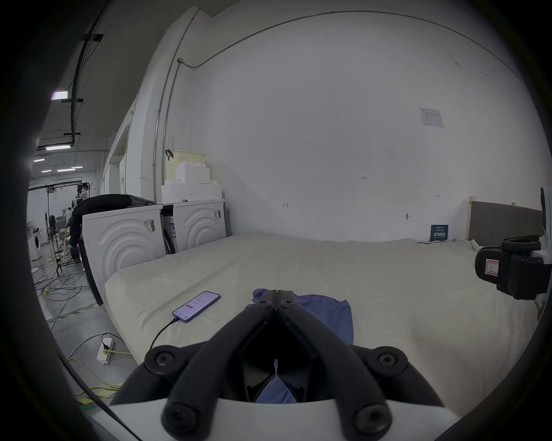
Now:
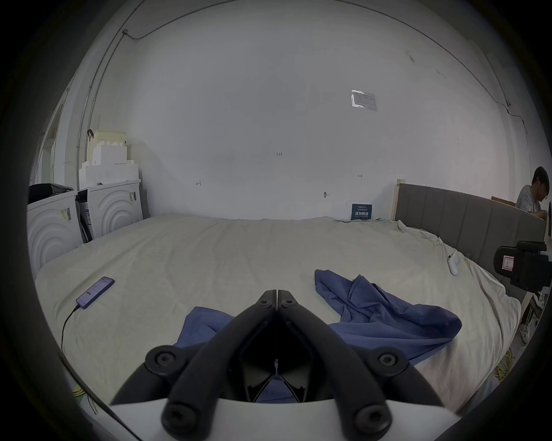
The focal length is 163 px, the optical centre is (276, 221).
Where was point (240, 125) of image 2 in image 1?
[323, 149]
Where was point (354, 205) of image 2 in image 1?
[432, 226]
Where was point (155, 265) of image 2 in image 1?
[264, 282]
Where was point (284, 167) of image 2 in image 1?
[369, 190]
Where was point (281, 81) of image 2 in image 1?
[355, 104]
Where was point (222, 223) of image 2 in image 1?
[313, 244]
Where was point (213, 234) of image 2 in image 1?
[310, 255]
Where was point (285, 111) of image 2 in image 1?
[364, 134]
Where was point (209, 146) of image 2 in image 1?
[295, 170]
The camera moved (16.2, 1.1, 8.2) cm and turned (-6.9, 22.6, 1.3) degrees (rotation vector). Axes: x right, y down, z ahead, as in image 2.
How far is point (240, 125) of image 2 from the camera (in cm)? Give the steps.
Same point in image 1: (323, 149)
Lens distortion: too large to triangulate
Depth by eye ≈ 105.0 cm
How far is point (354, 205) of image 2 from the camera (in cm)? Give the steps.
Same point in image 1: (432, 226)
Lens distortion: too large to triangulate
Depth by eye ≈ 115.3 cm
